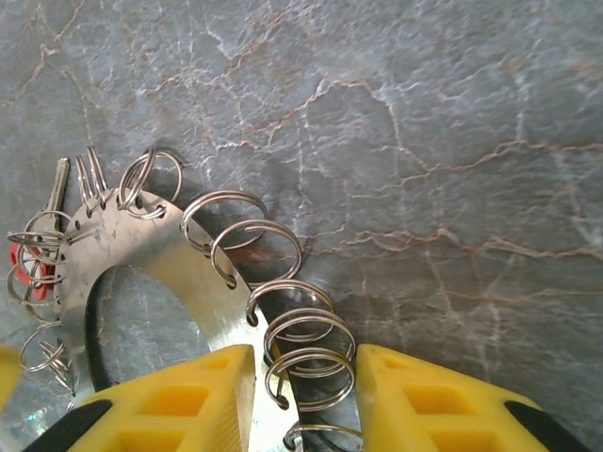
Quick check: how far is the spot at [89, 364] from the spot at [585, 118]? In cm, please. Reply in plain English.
Looks like 19.5 cm.

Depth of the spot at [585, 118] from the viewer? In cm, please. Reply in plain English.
Estimated at 6.3 cm.

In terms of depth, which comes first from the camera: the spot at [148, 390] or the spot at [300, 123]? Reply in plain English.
Pretty sure it's the spot at [148, 390].

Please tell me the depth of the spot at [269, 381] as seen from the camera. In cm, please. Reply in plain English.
The depth is 9.9 cm.

